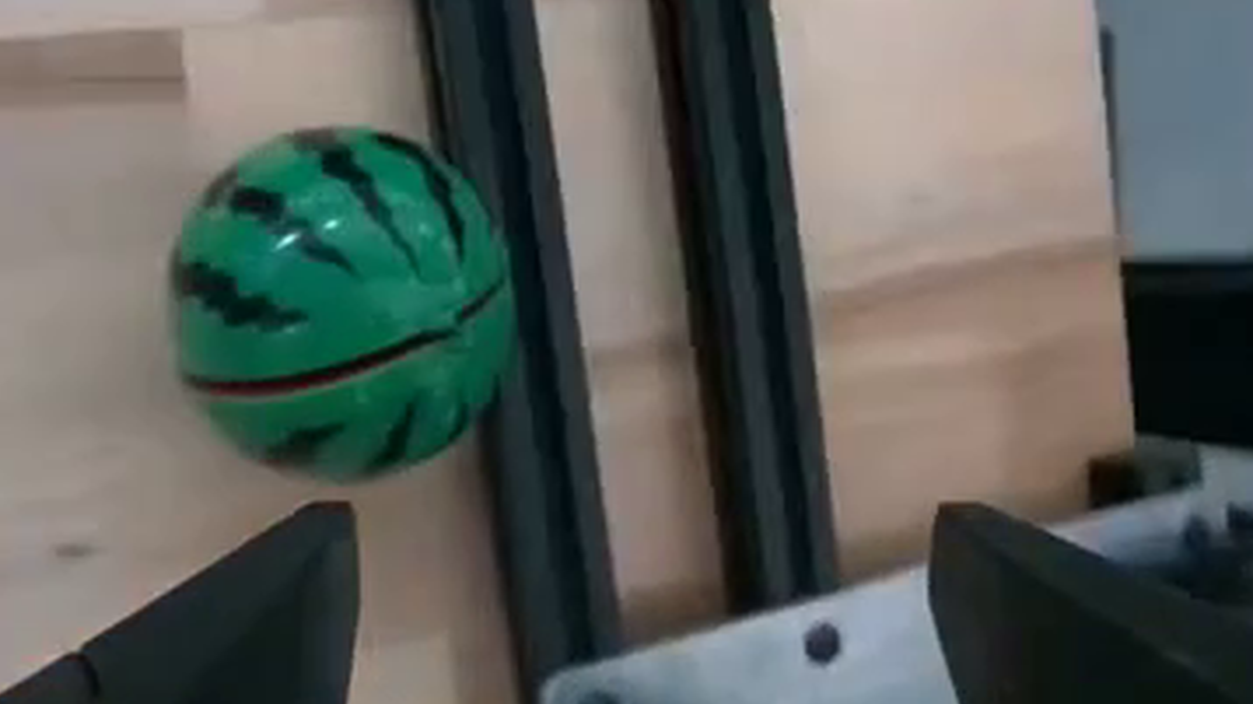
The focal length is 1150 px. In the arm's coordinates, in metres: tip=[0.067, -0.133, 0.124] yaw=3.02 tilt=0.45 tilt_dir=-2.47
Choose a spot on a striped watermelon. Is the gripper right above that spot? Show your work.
Striped watermelon: pixel (337, 267)
Where the gripper would land: (455, 443)
Offset right in the image: about -0.022 m
Offset up in the image: about 0.030 m
Image right, in the arm's axes = (cos(yaw), sin(yaw)) = (cos(3.02), sin(3.02)) = (-0.993, 0.121)
Image up, in the arm's axes = (-sin(yaw), cos(yaw)) = (-0.121, -0.993)
Move = offset right * image right + offset up * image up = -0.022 * (-0.993, 0.121) + 0.030 * (-0.121, -0.993) = (0.018, -0.032) m
Target = tip + move = (0.067, -0.133) + (0.018, -0.032) = (0.085, -0.165) m
Length of the move = sqrt(0.018^2 + (-0.032)^2) = 0.037 m
Lined up (within 0.02 m)? 0.037 >= 0.02, so no
